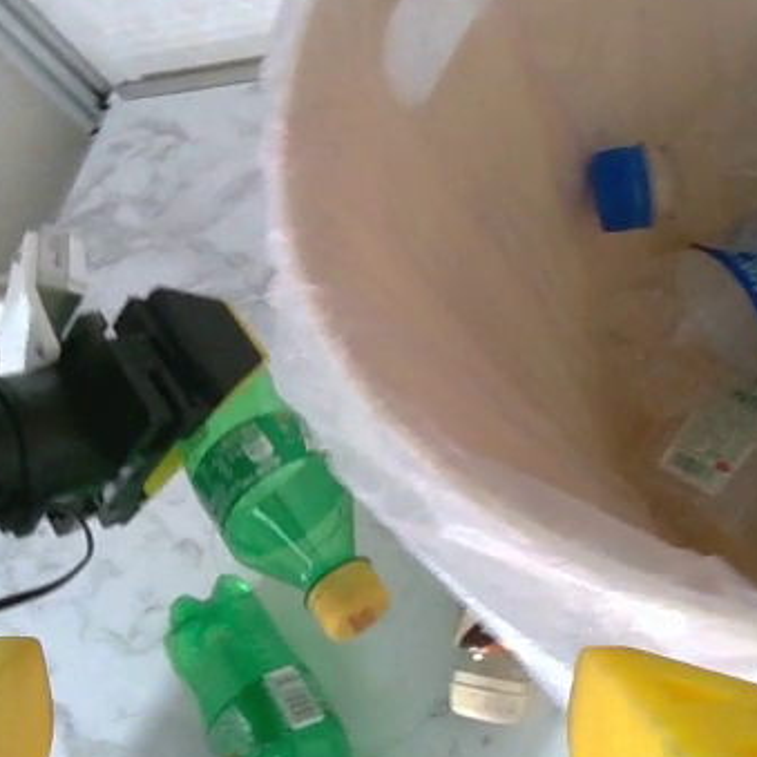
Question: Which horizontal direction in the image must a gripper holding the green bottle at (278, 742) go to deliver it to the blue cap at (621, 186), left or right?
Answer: right

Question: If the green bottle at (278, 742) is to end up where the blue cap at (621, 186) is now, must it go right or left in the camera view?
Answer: right

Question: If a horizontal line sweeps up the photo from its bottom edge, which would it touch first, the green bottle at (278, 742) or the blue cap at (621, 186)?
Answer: the green bottle

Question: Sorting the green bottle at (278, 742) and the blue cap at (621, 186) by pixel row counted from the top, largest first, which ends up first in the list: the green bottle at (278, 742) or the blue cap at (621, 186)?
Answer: the green bottle

